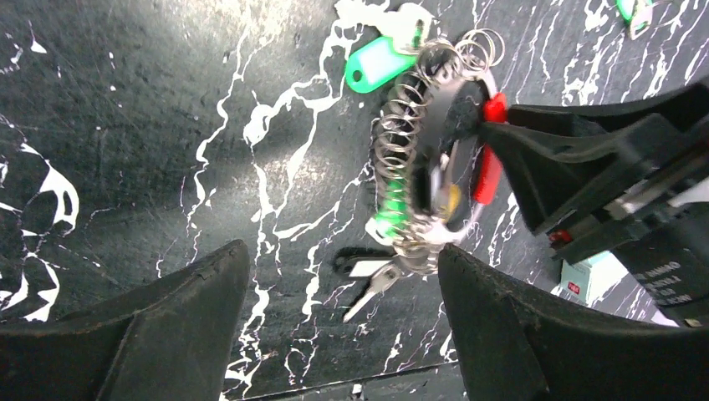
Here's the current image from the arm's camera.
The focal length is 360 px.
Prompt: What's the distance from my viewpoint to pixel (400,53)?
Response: ~19.4 centimeters

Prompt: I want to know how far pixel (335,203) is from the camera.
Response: ~21.6 centimeters

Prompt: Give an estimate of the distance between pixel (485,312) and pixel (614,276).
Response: ~37.9 centimeters

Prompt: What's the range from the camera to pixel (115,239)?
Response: ~16.7 centimeters

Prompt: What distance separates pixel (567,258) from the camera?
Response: ~19.2 centimeters

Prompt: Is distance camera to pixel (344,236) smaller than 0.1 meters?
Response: no

